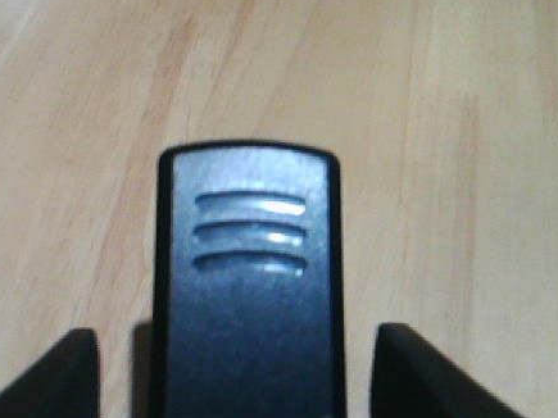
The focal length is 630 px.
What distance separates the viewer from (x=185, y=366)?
95mm

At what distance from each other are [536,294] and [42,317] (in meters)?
0.145

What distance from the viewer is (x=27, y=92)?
0.729 ft

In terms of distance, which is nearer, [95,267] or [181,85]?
[95,267]

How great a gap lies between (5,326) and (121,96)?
0.295 ft

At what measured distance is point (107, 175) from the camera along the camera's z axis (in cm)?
20.4

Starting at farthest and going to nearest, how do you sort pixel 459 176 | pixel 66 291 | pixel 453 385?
pixel 459 176
pixel 66 291
pixel 453 385

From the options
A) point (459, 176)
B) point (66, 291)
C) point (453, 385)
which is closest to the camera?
point (453, 385)

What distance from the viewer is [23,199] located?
0.197 m

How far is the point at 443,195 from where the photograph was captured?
211 millimetres

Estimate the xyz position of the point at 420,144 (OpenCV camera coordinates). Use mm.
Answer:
(48, -22, 222)

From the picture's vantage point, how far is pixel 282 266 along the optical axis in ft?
0.330

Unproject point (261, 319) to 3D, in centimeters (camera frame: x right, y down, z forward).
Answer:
(-0.3, 1.7, 9.8)

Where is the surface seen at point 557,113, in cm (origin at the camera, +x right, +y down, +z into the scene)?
(10.0, -3.4, 23.7)

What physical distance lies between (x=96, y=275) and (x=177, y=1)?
0.125 m

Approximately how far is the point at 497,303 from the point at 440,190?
0.041 m

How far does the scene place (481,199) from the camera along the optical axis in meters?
0.212

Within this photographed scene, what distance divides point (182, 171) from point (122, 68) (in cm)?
14.4

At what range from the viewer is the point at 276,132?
220 millimetres

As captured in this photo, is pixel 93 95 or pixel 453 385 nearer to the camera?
pixel 453 385

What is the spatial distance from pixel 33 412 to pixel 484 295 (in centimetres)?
14.4

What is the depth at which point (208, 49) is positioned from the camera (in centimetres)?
24.0

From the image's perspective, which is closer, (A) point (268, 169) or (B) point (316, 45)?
(A) point (268, 169)
